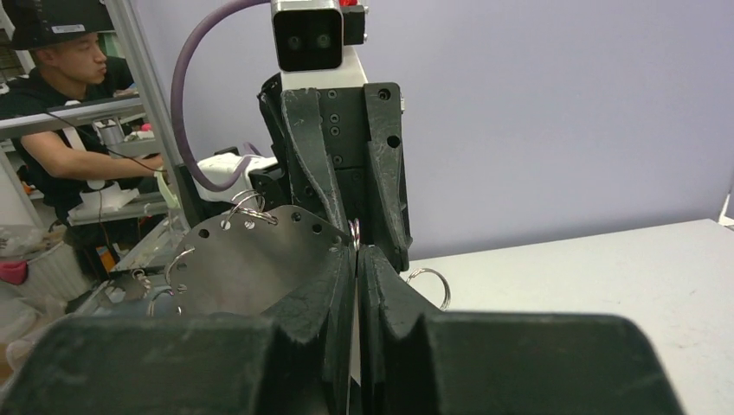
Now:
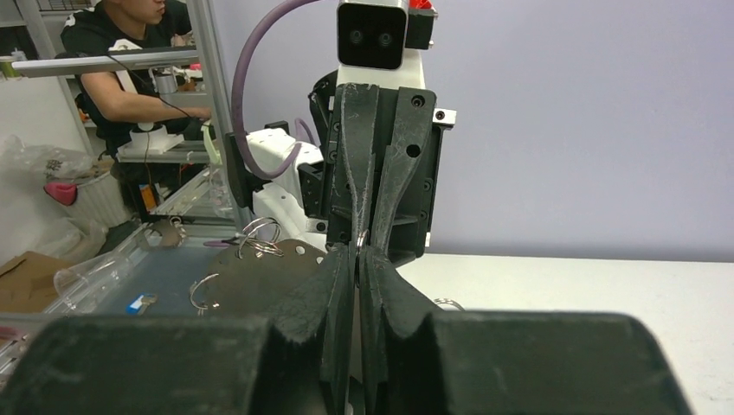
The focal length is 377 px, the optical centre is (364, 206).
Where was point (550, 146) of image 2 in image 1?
[494, 140]
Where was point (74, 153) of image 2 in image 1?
[21, 227]
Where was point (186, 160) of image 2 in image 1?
[144, 213]
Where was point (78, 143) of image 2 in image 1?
[24, 217]
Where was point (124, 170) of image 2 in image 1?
[78, 235]
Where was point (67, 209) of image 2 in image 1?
[18, 289]
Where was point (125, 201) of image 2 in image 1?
[84, 269]
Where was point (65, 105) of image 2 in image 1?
[6, 179]
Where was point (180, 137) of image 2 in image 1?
[135, 191]
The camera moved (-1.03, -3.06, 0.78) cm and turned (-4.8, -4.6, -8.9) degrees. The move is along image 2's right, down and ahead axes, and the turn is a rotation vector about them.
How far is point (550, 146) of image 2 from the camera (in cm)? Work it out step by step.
Match in image 1: (494, 140)
Lens distortion: small
Corrected for the turn = (494, 140) rotated by (4.8, 4.6, 8.9) degrees = (543, 129)
Shift in y = 129 - 146 = -17 px
Pixels from centre = 129 - 206 = -77 px
Depth = (focal length * move down - pixels from centre * move ahead) / shift = (377 * (-3.06) - (-77) * 0.78) / (-17) = (-1153.62 - (-60.06)) / (-17) = -1093.56 / (-17) = 64.3 cm
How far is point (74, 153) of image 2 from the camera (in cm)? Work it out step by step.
Match in image 1: (21, 227)
Lens distortion: small
Corrected for the turn = (21, 227) rotated by (4.8, 4.6, 8.9) degrees = (74, 147)
Shift in y = 147 - 153 = -6 px, too small to triangulate
Estimated depth ~ 232.1 cm
